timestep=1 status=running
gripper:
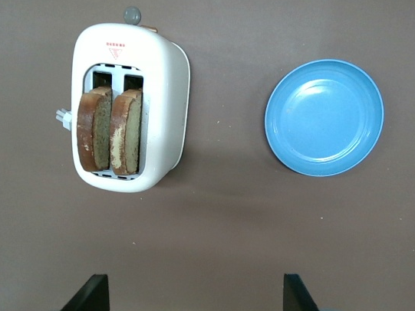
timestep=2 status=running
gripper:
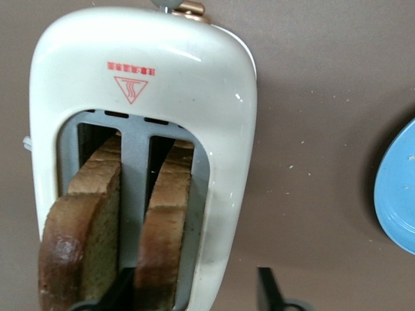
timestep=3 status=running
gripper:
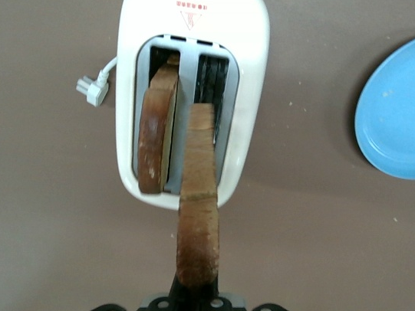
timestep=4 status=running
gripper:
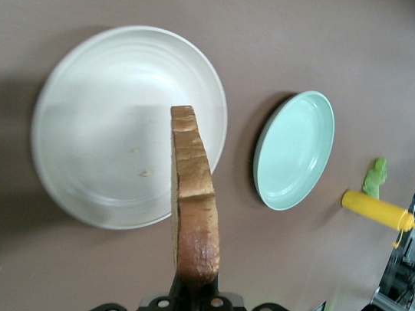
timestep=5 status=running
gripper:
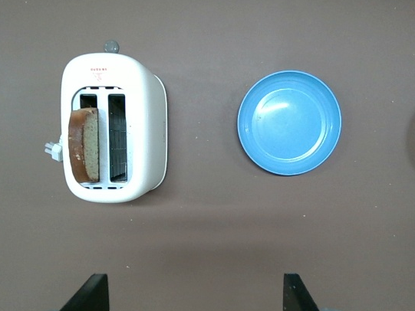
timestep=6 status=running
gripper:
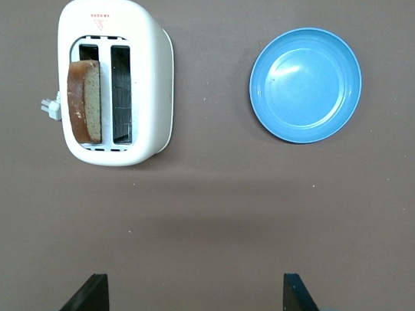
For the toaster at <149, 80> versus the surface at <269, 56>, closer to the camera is the toaster at <149, 80>.
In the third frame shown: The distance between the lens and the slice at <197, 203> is 13 cm.
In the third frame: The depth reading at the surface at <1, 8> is 40 cm.
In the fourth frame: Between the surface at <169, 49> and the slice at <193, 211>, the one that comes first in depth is the slice at <193, 211>.
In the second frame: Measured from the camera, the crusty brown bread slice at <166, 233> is 14 cm away.
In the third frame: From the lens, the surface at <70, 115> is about 45 cm away.
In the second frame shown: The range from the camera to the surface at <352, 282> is 37 cm.
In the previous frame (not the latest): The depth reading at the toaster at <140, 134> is 44 cm.
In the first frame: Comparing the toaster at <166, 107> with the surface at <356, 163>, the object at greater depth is the surface at <356, 163>.
